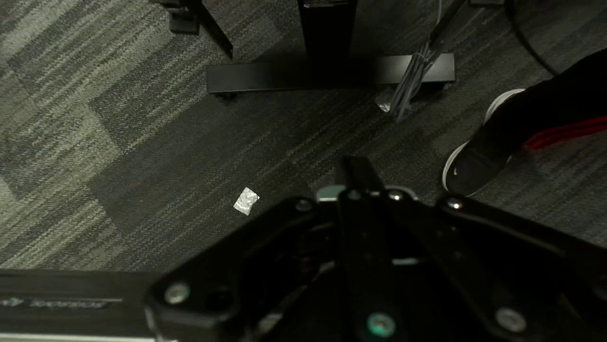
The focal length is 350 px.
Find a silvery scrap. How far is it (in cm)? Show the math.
Position in the image: (246, 201)
Endpoints: (239, 211), (253, 191)
Size in the image = √((253 - 239)² + (211 - 191)²) = 24 px
Actual size ≈ 6.7 cm
Distance = focal length · actual size / size in the image = 350 · 6.7 / 24 = 97.7 cm
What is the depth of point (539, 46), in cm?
89.3
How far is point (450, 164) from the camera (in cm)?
87.6
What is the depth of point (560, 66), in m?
0.890
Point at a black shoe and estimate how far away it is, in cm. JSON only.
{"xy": [479, 166], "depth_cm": 85.4}
